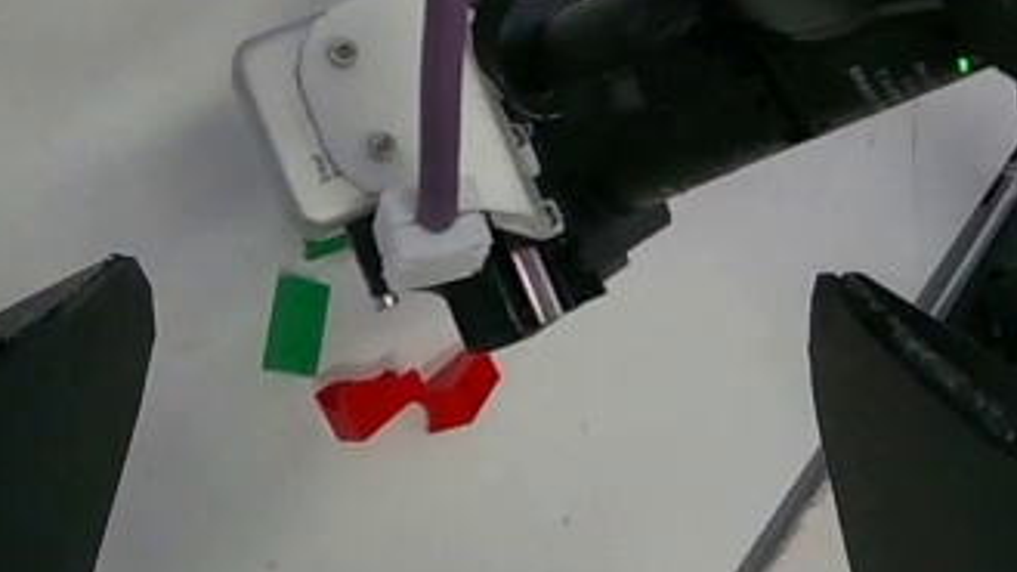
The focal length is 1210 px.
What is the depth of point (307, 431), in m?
0.406
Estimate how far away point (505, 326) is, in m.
0.289
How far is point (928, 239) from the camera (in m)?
0.698
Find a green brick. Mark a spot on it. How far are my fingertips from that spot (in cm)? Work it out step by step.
Where the fingertips would meet: pixel (476, 291), depth ≈ 14.9 cm
Green brick: pixel (298, 316), depth ≈ 40.4 cm
Ahead = object depth - fingertip depth = 40.4 - 14.9 = 25.5 cm
Right of the fingertips ≈ -6.9 cm
Down from the fingertips ≈ 3.9 cm
Distance = √(ahead² + right² + down²) = √(25.5² + (-6.9)² + 3.9²) = 26.7 cm
